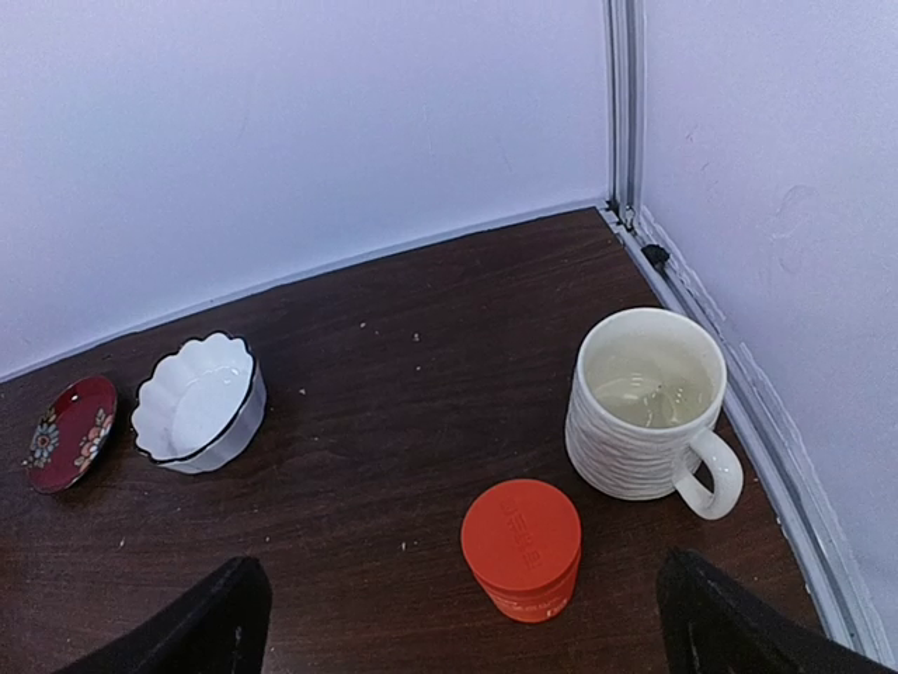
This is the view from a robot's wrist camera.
If the gripper moves left in the camera's view, relative to the mug is it heading toward it or away from it? Away from it
If the gripper swept sideways toward the mug, which of its sides, left or right, would the gripper reach first, as seen from the camera? Left
